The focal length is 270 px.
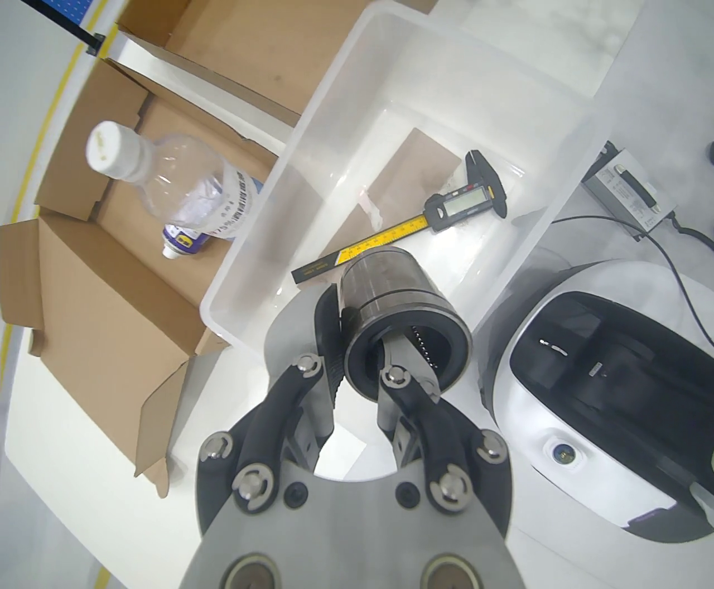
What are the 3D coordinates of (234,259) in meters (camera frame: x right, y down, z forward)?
(-0.099, -0.039, 0.222)

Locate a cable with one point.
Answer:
(665, 255)

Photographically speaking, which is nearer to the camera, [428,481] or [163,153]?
[428,481]

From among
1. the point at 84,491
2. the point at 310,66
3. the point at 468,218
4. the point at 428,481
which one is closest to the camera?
the point at 428,481

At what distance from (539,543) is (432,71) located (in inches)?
56.40

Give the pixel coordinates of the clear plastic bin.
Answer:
(334,107)

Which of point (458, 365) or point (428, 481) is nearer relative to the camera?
point (428, 481)

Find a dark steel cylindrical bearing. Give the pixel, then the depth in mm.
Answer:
(397, 305), 100 mm

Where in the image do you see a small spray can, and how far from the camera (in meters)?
(181, 244), 0.299 meters

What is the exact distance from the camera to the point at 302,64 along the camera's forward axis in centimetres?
29.5

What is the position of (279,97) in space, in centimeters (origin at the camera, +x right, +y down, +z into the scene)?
(-8.6, -24.4, 30.3)

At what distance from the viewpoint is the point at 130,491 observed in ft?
1.314

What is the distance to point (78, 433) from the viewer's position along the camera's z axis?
1.374 feet

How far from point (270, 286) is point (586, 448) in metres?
0.763

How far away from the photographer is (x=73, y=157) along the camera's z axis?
31.4cm

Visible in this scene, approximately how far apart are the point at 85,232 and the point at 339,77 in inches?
15.45

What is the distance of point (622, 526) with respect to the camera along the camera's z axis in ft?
1.930

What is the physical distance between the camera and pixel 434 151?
27.3 cm

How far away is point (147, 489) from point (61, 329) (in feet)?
0.912

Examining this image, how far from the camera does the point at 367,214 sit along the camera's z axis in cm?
29.2

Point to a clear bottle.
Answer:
[179,184]

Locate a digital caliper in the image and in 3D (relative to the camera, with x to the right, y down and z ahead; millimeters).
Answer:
[445, 214], at (91, -89, 260)

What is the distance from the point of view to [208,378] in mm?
352
